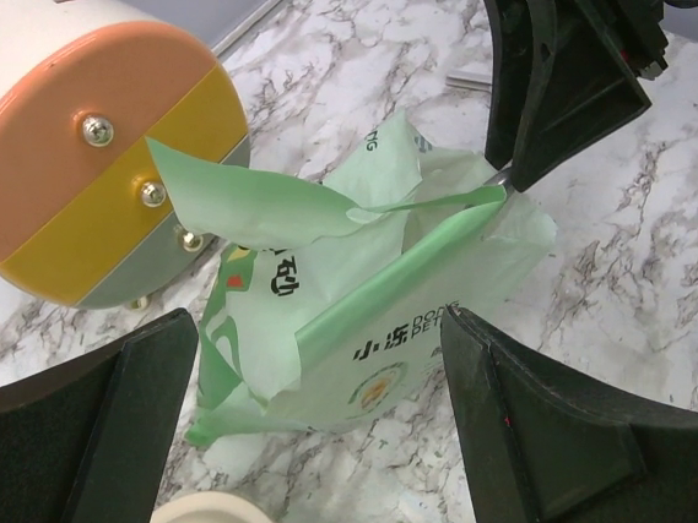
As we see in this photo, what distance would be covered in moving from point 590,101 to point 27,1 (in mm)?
364

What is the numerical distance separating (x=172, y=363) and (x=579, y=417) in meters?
0.099

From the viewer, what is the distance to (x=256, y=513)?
32.1 cm

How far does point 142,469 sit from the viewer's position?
10.7 centimetres

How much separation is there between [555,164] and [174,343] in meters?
0.243

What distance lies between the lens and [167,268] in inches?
17.86

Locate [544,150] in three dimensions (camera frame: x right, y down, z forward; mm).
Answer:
(113, -65, 278)

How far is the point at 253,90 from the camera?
1.960ft

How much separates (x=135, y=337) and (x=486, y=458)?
3.34 inches

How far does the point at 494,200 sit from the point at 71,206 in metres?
0.287

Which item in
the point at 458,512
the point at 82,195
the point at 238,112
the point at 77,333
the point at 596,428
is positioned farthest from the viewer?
the point at 77,333

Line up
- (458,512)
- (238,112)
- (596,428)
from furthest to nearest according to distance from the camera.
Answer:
1. (238,112)
2. (458,512)
3. (596,428)

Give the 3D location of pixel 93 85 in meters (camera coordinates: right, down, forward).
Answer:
(-0.164, -0.114, 0.303)

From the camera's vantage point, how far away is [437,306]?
262mm

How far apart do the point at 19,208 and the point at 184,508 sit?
0.228 m

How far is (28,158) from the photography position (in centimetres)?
29.5

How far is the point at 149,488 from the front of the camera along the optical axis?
112mm

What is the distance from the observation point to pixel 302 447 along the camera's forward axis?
41.5 cm

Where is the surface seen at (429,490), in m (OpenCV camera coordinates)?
(0.066, 0.187, 0.391)

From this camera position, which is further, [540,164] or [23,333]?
[23,333]

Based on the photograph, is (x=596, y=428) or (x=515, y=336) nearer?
(x=596, y=428)

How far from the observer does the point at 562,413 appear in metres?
0.072

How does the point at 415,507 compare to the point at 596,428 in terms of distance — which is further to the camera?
the point at 415,507
